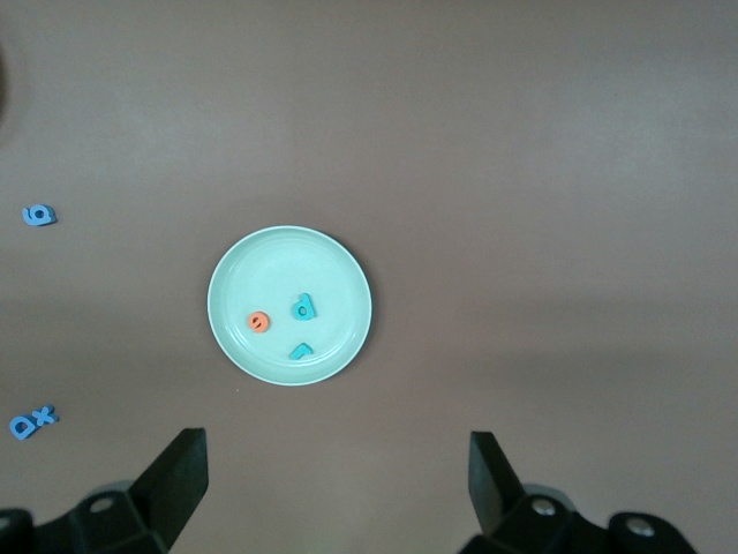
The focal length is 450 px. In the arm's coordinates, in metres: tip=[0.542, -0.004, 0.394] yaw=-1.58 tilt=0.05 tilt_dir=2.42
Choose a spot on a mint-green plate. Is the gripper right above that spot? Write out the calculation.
Mint-green plate: pixel (278, 264)
Going straight down, the gripper lands at: (369, 278)
Error right in the image ≈ -0.112 m
Error up in the image ≈ 0.019 m
Image right, in the arm's axes = (cos(yaw), sin(yaw)) = (cos(-1.58), sin(-1.58)) = (-0.009, -1.000)
Image up, in the arm's axes = (-sin(yaw), cos(yaw)) = (1.000, -0.009)
Move = error right × image right + error up × image up = -0.112 × (-0.009, -1.000) + 0.019 × (1.000, -0.009) = (0.020, 0.112) m
Goal = tip + move = (0.542, -0.004) + (0.020, 0.112) = (0.562, 0.108) m
Distance to move = √(0.020² + 0.112²) = 0.114 m
Lined up (within 0.02 m)? 0.114 ≥ 0.02, so no
